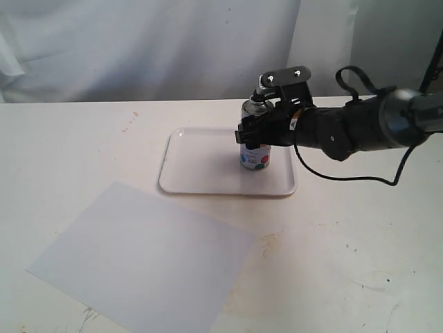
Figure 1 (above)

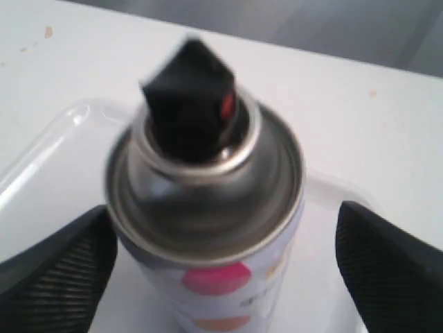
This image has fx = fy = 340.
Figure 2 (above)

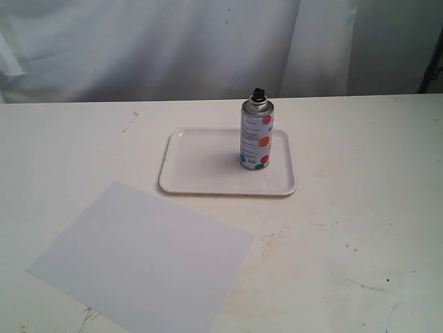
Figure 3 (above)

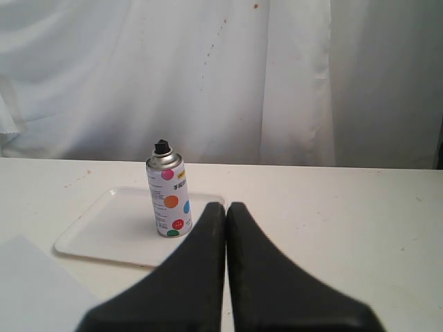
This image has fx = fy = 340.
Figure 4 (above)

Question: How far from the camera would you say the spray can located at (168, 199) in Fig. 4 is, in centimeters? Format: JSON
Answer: {"answer_cm": 53.2}

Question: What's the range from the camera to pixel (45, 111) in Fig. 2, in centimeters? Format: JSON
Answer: {"answer_cm": 29.7}

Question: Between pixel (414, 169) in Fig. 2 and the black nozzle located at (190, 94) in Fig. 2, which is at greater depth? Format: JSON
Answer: {"answer": "pixel (414, 169) in Fig. 2"}

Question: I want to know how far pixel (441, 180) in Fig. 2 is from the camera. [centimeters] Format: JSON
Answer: {"answer_cm": 24.3}

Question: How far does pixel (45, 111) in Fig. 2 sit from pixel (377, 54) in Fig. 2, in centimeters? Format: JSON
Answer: {"answer_cm": 38.7}

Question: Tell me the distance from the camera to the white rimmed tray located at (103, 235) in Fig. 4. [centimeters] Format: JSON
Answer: {"answer_cm": 58.7}

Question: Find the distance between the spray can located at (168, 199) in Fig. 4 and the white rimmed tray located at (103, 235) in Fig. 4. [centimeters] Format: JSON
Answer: {"answer_cm": 14.9}

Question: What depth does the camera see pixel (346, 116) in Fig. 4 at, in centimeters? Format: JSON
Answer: {"answer_cm": 84.1}

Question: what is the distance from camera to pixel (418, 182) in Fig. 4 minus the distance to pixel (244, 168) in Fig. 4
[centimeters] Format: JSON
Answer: {"answer_cm": -10.8}

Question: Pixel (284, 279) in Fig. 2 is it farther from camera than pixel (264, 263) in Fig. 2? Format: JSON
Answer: {"answer": true}

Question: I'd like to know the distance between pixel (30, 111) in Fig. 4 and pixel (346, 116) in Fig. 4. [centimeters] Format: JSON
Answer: {"answer_cm": 89.1}

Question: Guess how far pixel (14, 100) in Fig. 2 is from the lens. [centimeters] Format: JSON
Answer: {"answer_cm": 30.7}

